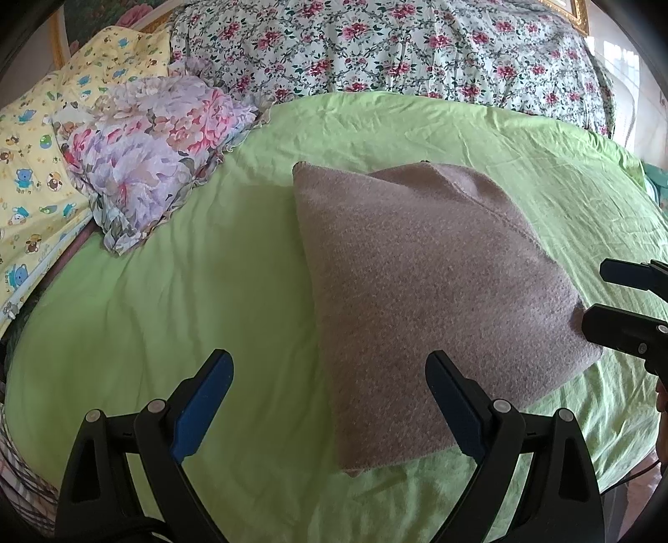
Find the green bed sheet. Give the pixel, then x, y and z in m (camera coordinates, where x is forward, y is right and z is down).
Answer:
(188, 301), at (0.241, -0.148, 0.021)

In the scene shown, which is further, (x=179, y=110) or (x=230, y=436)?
(x=179, y=110)

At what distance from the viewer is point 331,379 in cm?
15.3

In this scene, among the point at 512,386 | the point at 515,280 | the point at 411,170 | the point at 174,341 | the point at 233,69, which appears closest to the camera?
the point at 512,386

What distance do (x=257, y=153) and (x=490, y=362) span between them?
450mm

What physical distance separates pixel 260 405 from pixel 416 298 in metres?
0.138

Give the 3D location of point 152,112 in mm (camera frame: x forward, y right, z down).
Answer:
(291, -304, -289)

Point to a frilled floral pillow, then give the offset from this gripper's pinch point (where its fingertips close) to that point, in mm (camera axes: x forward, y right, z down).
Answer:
(146,163), offset (161, -281, -215)

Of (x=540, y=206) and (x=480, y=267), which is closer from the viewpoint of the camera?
(x=480, y=267)

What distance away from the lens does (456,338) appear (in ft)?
0.470

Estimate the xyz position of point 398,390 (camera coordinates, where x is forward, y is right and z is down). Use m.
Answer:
(0.137, 0.040, 0.064)

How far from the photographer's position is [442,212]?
0.665ft

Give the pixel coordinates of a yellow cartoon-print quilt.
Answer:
(29, 166)

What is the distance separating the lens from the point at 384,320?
153mm

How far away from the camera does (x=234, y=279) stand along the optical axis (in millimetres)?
253

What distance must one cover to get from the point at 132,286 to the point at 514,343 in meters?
0.394

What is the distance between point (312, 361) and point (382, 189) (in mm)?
177

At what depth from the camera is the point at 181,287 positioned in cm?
25.4

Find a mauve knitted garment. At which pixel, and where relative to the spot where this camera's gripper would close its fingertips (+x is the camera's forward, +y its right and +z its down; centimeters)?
(422,292), offset (2.6, 5.9, -2.7)

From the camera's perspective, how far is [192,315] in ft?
0.752

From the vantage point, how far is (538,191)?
306 millimetres

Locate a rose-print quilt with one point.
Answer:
(397,45)
